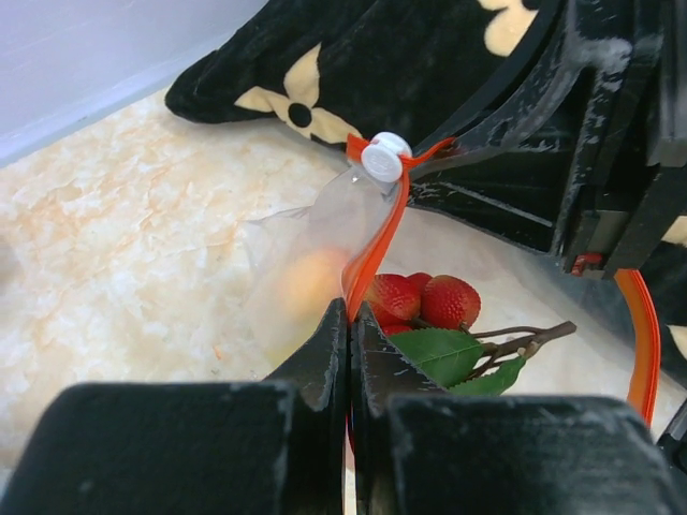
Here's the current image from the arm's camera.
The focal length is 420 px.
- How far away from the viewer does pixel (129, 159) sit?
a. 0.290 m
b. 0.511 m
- b
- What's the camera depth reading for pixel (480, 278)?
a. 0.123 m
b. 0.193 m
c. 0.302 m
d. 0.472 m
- d
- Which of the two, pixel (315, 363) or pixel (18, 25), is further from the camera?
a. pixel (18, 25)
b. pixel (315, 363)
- a
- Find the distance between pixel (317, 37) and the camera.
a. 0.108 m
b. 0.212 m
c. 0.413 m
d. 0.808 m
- c
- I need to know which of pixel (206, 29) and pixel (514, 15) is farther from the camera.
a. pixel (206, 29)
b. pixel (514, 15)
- a
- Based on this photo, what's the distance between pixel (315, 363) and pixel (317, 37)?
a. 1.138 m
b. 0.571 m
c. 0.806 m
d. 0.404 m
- d
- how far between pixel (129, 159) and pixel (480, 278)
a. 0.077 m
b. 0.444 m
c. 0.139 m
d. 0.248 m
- b
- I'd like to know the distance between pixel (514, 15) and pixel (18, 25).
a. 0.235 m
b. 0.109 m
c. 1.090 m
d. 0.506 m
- d
